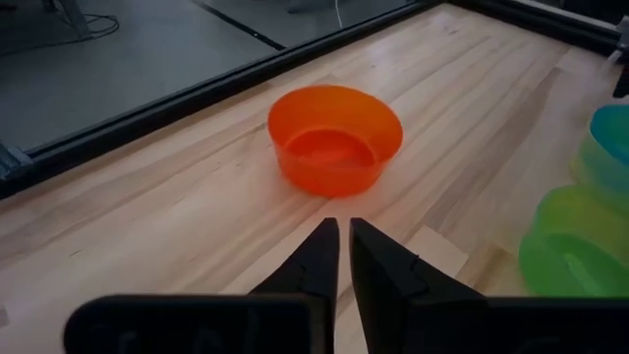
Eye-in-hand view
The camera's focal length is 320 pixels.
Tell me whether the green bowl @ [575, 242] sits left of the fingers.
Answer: No.
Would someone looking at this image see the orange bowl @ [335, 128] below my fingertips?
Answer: No.
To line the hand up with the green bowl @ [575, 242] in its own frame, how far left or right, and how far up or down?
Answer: You'd move 20.3 cm right and 8.2 cm down.
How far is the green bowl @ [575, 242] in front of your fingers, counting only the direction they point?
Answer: Something like 13.1 cm.
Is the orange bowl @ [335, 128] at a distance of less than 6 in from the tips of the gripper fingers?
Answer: No.
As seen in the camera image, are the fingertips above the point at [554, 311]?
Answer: Yes.
